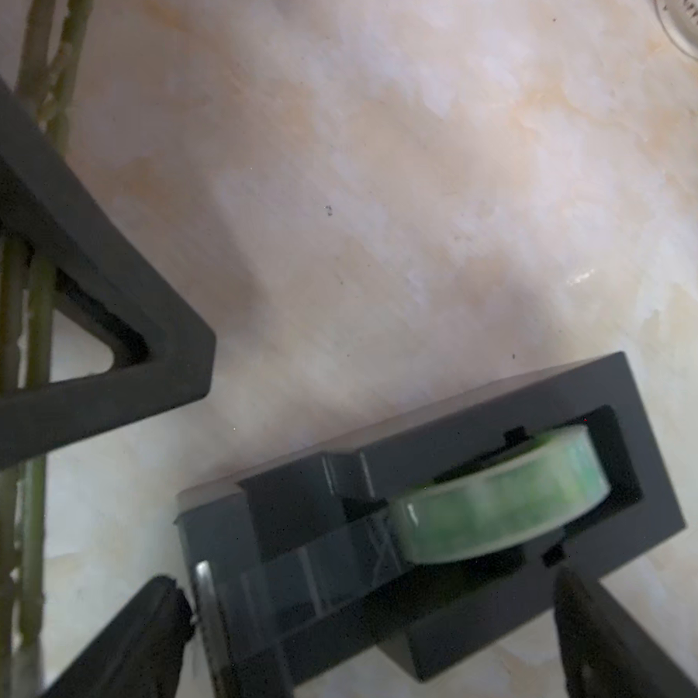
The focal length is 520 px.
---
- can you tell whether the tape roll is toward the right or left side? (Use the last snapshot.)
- Right
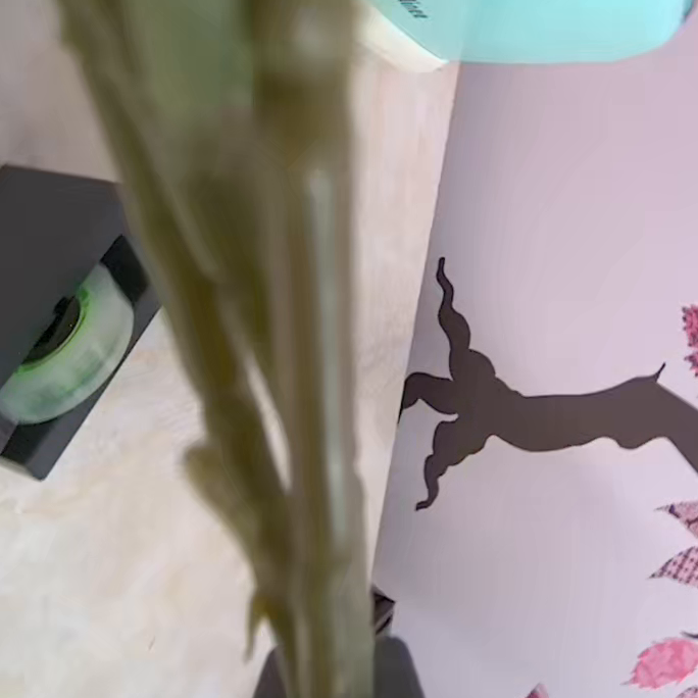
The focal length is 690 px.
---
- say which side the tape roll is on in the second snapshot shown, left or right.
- Left
